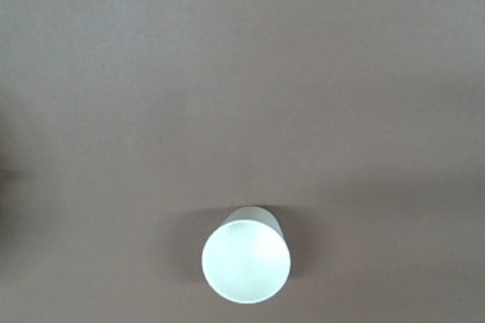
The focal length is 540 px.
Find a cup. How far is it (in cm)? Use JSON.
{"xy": [246, 259], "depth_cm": 46.2}
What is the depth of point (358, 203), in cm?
54.5
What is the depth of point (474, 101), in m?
0.522
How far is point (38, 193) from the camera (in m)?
0.550
